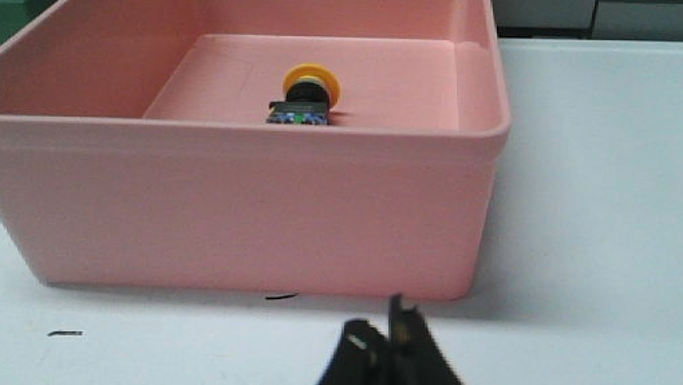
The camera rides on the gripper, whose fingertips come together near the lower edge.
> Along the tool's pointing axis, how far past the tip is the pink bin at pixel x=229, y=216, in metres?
around 0.169 m
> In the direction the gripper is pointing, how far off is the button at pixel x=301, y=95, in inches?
around 12.5 in
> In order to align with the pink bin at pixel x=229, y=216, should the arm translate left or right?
left
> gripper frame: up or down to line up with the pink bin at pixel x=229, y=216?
down
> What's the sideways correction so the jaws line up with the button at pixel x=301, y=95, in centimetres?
left: 5.1 cm
